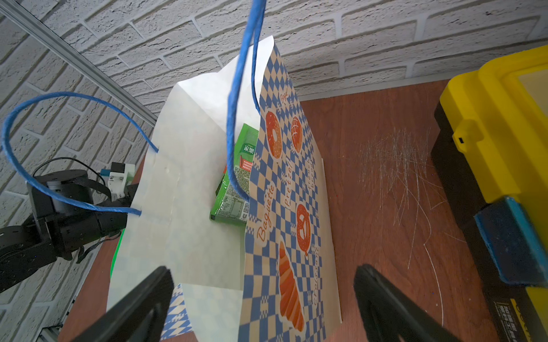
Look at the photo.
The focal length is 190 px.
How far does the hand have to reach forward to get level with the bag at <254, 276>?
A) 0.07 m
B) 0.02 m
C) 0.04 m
B) 0.02 m
